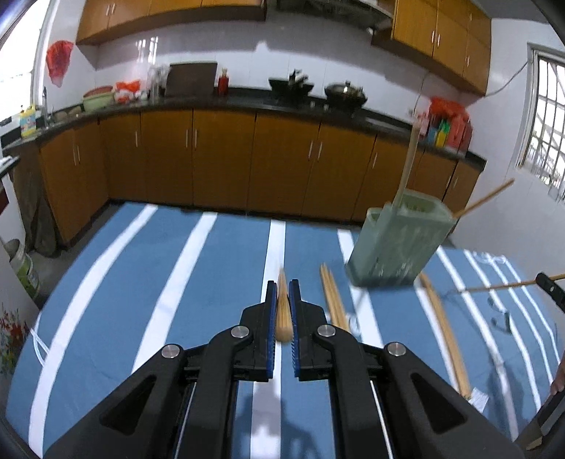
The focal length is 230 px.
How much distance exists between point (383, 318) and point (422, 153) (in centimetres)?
152.2

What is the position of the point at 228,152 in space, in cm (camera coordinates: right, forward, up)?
(-33.6, 131.0, 47.6)

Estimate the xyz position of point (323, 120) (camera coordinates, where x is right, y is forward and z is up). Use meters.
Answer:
(0.247, 1.225, 0.655)

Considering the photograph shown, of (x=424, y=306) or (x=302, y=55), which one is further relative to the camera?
(x=302, y=55)

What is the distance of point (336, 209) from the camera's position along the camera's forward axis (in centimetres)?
159.6

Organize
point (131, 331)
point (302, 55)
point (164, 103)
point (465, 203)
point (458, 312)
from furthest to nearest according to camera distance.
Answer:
point (465, 203) → point (302, 55) → point (164, 103) → point (458, 312) → point (131, 331)

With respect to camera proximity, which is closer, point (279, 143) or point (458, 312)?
point (458, 312)

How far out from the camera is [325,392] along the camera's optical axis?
7.57 inches

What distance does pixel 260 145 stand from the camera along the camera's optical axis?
4.262 feet

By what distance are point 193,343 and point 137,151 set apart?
149.3cm

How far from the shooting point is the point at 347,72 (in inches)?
58.51

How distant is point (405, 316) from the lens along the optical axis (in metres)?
0.29

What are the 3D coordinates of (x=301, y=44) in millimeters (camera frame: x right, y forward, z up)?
(151, 1347, 1476)

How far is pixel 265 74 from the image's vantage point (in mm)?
1491

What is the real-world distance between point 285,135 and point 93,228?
1493mm

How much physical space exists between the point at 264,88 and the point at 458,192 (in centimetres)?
187.1

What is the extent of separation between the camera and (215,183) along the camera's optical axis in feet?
4.69

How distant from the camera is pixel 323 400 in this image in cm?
18.4

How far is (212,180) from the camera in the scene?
1.41 meters

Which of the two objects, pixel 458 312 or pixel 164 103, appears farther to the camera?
pixel 164 103

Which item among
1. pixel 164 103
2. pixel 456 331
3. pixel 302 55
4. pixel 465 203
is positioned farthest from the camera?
pixel 465 203

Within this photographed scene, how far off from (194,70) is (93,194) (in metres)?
1.23

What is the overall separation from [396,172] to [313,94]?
909 mm
